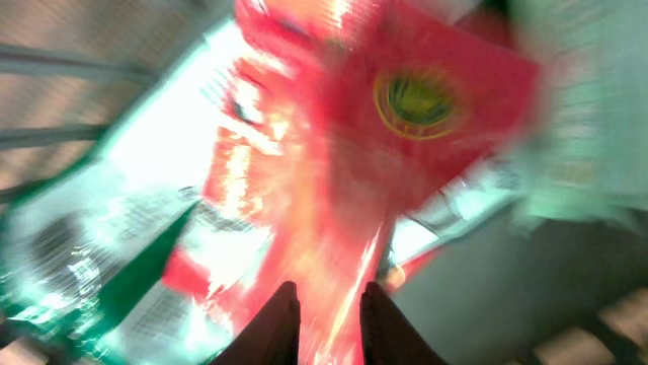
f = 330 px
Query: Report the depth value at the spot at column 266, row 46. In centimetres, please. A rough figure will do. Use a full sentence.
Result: The picture puts the spot at column 266, row 46 at a depth of 13 centimetres.
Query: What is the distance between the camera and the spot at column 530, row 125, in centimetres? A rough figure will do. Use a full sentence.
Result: Relative to the camera, the spot at column 530, row 125 sits at a depth of 13 centimetres.
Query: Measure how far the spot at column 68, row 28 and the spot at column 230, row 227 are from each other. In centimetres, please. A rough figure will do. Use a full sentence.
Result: distance from the spot at column 68, row 28 to the spot at column 230, row 227 is roughly 9 centimetres
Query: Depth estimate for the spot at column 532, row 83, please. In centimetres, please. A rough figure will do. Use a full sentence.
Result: From the look of it, the spot at column 532, row 83 is 12 centimetres from the camera.
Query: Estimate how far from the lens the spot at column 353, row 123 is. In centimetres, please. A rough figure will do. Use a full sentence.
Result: The range from the camera to the spot at column 353, row 123 is 13 centimetres.
